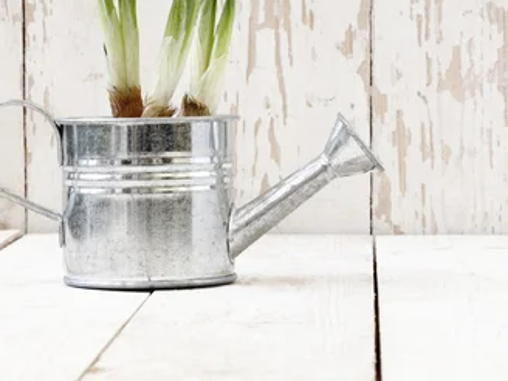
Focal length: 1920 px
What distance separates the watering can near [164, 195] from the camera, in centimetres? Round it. approximately 90 centimetres
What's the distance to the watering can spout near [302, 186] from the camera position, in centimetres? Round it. approximately 92 centimetres
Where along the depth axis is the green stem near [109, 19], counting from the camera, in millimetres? approximately 925 millimetres
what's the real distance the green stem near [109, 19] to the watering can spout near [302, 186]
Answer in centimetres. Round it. approximately 12 centimetres
